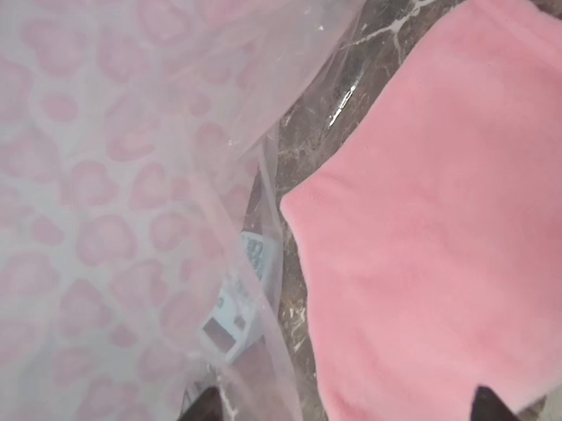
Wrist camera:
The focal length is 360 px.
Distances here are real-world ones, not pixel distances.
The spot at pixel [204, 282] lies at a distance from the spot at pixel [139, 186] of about 6.7 in.
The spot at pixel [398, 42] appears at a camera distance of 12.7 in.
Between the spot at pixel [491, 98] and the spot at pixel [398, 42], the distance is 6.1 in.
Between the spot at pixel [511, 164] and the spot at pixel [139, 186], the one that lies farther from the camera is the spot at pixel [139, 186].
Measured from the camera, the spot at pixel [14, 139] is 19.7 in away.
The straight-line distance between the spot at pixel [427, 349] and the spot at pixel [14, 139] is 20.6 in.
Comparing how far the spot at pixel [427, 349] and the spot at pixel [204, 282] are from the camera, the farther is the spot at pixel [204, 282].
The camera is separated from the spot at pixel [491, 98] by 7.6 in.
